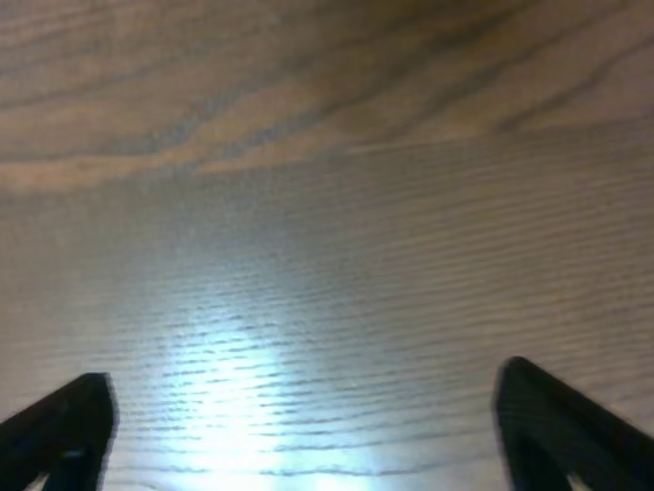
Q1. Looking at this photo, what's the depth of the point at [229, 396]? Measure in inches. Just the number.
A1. 9.1

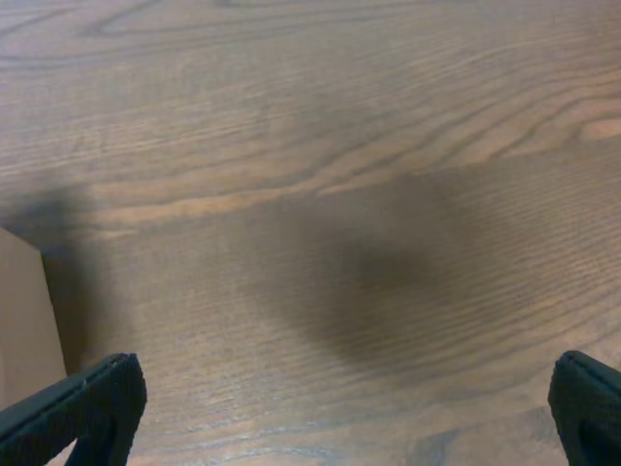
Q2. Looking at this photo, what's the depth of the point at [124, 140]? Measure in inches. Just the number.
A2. 14.5

